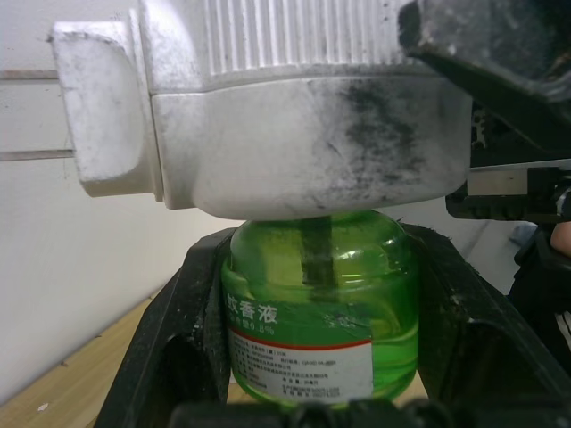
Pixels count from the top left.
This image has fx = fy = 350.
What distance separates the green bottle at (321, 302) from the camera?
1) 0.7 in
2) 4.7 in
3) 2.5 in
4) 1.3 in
3
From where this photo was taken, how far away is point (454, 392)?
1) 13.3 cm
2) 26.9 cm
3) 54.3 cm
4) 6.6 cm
4
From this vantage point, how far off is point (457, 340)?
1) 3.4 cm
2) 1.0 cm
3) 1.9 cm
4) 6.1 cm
4
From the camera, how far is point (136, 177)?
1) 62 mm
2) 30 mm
1
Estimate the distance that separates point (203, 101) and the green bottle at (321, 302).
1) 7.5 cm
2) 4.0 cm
2
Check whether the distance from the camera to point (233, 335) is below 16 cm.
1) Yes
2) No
1
